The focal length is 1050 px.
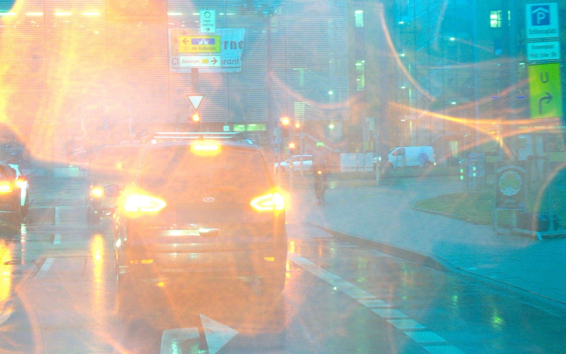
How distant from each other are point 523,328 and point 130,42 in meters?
24.5

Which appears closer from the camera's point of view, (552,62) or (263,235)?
(263,235)

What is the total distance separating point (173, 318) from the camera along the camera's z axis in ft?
34.6

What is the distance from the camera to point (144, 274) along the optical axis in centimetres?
1051

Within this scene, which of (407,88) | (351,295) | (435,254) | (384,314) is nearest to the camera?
(384,314)

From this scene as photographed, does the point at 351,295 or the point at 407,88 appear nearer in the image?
the point at 351,295

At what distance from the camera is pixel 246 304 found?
1062cm

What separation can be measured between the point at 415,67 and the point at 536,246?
347 cm

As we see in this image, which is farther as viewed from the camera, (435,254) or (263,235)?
(435,254)

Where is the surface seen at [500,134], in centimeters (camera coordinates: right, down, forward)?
(354, -68, 1714)

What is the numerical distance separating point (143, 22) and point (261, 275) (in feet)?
99.8

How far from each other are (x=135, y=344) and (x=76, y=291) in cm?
79

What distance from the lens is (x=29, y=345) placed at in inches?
353

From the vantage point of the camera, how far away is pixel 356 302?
10932 mm

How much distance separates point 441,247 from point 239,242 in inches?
286

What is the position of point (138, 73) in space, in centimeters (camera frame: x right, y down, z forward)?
(-548, -389, 4003)

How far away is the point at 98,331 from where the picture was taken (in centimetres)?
1030

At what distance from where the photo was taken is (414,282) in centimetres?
1728

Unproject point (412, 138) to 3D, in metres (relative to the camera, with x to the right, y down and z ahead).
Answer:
(2.13, -0.63, 17.31)

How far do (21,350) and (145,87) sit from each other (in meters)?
32.0

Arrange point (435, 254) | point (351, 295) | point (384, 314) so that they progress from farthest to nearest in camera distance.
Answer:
point (435, 254)
point (351, 295)
point (384, 314)

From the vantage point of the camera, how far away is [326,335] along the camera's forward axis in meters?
10.6

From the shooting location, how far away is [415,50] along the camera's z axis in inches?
679
